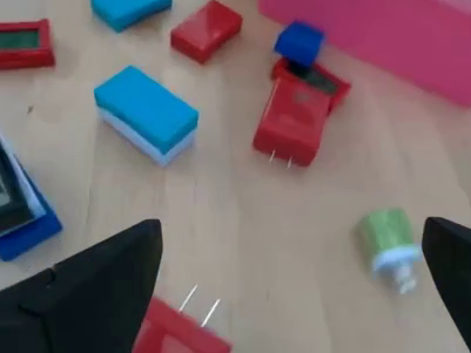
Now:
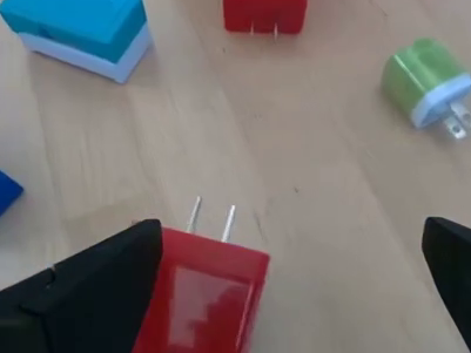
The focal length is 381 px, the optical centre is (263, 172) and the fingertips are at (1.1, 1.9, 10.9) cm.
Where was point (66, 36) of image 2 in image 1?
[135, 126]
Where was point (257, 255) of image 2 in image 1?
[223, 345]
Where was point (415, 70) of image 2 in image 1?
[381, 230]
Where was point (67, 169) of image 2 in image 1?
[100, 222]
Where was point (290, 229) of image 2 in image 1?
[254, 329]
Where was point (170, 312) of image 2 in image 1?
out of view
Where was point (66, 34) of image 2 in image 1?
[136, 125]
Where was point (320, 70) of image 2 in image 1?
[313, 202]
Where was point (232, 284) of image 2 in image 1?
out of view
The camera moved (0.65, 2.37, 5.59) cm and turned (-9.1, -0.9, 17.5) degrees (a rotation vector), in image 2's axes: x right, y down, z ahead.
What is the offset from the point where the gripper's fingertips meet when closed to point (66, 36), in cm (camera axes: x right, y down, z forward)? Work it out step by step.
In image 1: (135, 126)
Lens distortion: small
Without the rotation = (135, 126) rotated by (9.1, 0.9, -17.5) degrees = (121, 105)
Disparity in y = 105 - 36 = 69 px
Pixels from centre = 105 - 172 = -67 px
Depth = (focal length * move down - pixels from centre * move ahead) / disparity = (381 * 2.37 - (-67) * 5.59) / 69 = (902.97 - (-374.53)) / 69 = 1277.5 / 69 = 18.5 cm
Right of the camera = (x - centre x) * depth / focal length = (66 - 263) * 18.5 / 381 = -9.6 cm
Down from the camera = (y - centre y) * depth / focal length = (36 - 172) * 18.5 / 381 = -6.6 cm
From the fingertips = (right, down, depth) - fingertips = (-9.6, -6.6, 18.5) - (1.1, 1.9, 10.9) = (-10.7, -8.5, 7.6) cm
Between the fingers? no
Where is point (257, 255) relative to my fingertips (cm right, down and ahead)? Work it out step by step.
In image 1: (223, 345)
Lens distortion: small, but the shift is too small to rely on once the turn is undone
Depth ≈ 11.7 cm
Right of the camera = (x - centre x) * depth / focal length = (257 - 263) * 11.7 / 381 = -0.2 cm
Down from the camera = (y - centre y) * depth / focal length = (255 - 172) * 11.7 / 381 = 2.5 cm
From the fingertips = (right, down, depth) - fingertips = (-0.2, 2.5, 11.7) - (1.1, 1.9, 10.9) = (-1.3, 0.6, 0.8) cm
Between the fingers? yes
